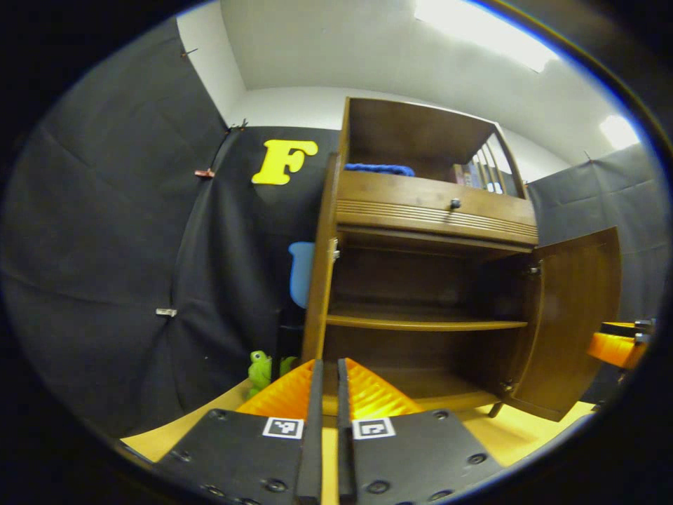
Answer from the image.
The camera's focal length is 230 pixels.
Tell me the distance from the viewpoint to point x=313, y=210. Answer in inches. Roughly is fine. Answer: Looking through the camera, point x=313, y=210 is about 39 inches away.
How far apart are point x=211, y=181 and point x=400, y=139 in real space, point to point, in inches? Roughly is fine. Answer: Point x=211, y=181 and point x=400, y=139 sit about 36 inches from each other.
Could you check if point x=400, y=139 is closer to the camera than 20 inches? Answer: no
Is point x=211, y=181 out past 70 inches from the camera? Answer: no
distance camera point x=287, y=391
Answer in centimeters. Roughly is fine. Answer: Point x=287, y=391 lies at roughly 8 centimeters from the camera.
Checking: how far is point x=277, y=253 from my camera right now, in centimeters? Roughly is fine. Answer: From the viewpoint of this photo, point x=277, y=253 is 94 centimeters away.
